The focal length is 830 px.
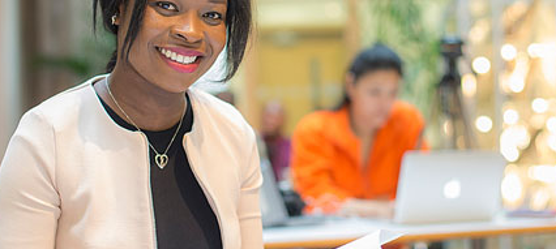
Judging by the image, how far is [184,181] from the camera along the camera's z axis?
148cm

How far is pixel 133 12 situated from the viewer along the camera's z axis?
1.37 meters

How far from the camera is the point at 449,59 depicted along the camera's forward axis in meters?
3.44

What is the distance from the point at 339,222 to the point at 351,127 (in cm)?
70

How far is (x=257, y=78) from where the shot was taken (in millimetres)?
7683

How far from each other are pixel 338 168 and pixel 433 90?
3.17 m

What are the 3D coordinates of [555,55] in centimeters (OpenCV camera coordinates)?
(185, -46, 555)

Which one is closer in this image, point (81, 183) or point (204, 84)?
point (81, 183)

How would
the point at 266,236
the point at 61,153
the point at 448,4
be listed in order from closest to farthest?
the point at 61,153
the point at 266,236
the point at 448,4

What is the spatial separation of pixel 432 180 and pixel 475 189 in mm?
167

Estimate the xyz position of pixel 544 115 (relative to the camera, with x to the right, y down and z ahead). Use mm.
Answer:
(1766, -61, 5511)

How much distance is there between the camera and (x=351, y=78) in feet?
11.7

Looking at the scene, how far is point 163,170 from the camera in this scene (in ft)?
4.80

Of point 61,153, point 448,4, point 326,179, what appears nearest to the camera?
point 61,153

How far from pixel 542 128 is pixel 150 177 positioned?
4.46 metres

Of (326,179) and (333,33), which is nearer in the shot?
(326,179)

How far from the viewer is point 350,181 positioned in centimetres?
354

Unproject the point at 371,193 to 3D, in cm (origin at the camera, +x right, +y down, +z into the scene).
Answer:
(40, 29, 355)

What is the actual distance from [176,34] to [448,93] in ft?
7.55

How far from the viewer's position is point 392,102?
3.46 metres

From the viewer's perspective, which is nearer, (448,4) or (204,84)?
(204,84)

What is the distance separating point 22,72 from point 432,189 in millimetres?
5674

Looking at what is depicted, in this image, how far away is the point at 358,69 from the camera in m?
3.53
